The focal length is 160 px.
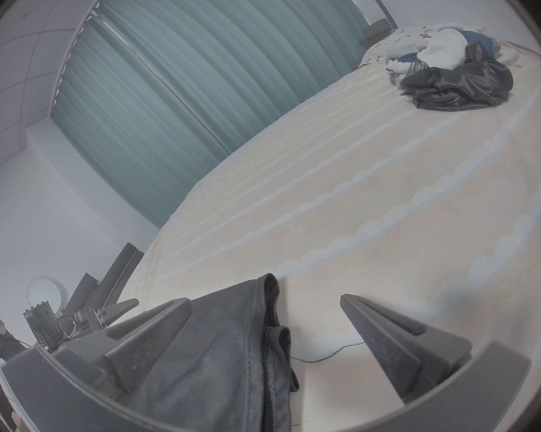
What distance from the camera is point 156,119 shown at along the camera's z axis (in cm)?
123.4

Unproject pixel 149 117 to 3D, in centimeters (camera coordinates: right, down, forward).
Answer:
(-116.3, -96.7, 121.7)

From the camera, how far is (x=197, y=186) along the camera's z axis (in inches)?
44.82

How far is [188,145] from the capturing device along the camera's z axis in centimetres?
143.0

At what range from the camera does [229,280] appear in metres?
0.204

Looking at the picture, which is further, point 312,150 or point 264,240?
point 312,150

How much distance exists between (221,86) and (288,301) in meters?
1.578

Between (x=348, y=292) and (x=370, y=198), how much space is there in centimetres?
9.6

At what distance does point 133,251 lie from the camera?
5.592 ft

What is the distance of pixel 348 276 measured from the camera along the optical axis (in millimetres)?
118

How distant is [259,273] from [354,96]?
551 mm

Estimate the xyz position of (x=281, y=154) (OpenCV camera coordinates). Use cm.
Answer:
(3.1, -16.1, 41.9)

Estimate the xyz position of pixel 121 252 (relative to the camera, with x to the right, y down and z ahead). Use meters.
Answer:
(-1.857, 0.458, 1.571)

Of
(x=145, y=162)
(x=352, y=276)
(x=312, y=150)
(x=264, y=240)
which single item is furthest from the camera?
(x=145, y=162)

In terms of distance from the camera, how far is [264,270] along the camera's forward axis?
0.178 metres

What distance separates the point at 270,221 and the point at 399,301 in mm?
185

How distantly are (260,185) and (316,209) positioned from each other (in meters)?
0.189

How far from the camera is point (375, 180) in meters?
0.165

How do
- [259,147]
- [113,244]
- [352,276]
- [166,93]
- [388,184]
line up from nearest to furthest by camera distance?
[352,276] < [388,184] < [259,147] < [166,93] < [113,244]

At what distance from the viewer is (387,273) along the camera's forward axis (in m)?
0.101

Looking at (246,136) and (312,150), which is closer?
(312,150)

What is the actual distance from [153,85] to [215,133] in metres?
0.778

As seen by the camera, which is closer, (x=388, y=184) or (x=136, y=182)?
(x=388, y=184)
